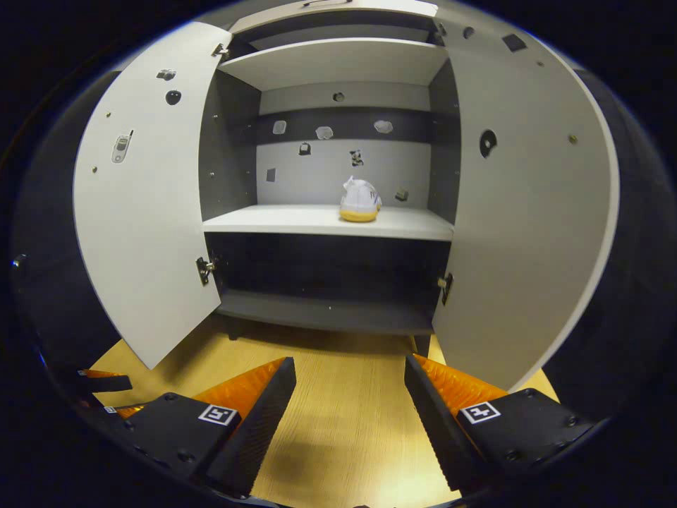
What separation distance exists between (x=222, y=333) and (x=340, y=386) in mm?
350

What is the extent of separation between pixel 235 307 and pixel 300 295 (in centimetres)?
15.3

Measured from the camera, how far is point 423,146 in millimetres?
511

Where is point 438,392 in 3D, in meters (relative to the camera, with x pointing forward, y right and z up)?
(0.082, 0.048, -0.077)

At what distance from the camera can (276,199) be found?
0.629 meters

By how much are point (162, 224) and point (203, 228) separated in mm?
108

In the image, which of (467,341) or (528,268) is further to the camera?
(467,341)

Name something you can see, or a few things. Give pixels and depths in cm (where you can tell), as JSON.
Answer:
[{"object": "cabinet", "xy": [332, 63]}, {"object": "sneaker", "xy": [359, 200], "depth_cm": 36.1}, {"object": "tabletop", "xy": [348, 423], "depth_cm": 28.8}]

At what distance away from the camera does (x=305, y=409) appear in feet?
1.043

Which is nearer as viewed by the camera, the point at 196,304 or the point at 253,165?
the point at 196,304

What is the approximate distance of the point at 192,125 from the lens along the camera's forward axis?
0.918ft

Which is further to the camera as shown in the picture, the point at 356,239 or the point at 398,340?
the point at 356,239

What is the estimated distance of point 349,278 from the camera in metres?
0.588

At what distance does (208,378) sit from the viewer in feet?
1.166

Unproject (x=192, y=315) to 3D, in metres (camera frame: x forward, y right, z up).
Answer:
(0.350, -0.282, -0.131)

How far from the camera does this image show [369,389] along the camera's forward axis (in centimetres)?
37.0

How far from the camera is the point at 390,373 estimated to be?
16.09 inches

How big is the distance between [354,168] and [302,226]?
315 millimetres
